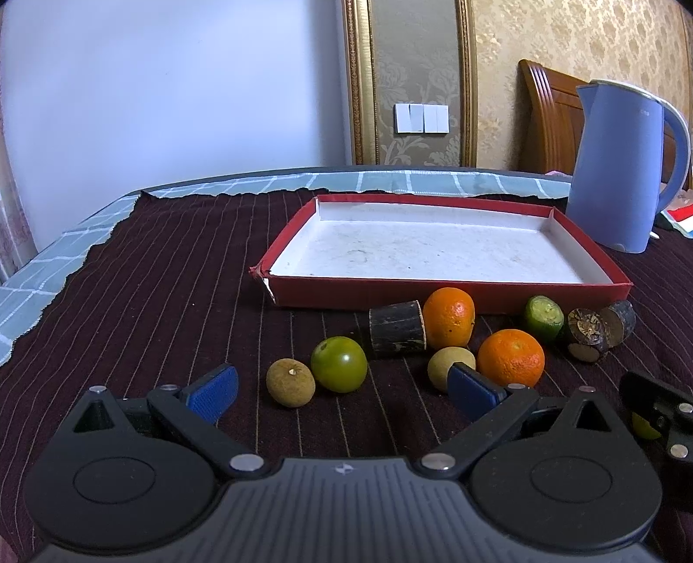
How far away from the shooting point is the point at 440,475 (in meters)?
0.056

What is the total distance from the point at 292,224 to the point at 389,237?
0.108 m

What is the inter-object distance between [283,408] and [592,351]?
21.2 cm

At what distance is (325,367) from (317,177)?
0.505 meters

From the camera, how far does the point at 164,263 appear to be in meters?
0.352

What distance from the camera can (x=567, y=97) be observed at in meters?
0.863

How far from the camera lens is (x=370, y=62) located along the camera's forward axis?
74.3 centimetres

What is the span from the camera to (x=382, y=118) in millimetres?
846

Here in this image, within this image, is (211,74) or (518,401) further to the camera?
(211,74)

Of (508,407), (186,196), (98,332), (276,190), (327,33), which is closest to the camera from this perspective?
(508,407)

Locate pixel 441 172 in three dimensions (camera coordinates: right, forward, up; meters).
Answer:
(0.187, 0.603, 0.215)

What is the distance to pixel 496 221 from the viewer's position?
1.238 ft

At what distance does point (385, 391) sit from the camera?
7.39 inches

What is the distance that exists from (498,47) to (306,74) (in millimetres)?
660

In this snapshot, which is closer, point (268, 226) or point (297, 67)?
point (268, 226)

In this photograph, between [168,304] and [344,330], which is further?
[168,304]

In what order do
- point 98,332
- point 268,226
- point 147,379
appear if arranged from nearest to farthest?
point 147,379 < point 98,332 < point 268,226

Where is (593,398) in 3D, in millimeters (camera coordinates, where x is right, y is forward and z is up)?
(73, 72, -34)

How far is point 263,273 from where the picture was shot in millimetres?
240

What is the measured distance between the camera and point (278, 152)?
929 millimetres

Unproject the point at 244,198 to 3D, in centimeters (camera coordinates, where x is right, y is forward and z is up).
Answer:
(-17.4, 53.1, 14.2)

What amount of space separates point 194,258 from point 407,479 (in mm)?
362

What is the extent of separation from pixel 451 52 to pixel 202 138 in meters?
0.798
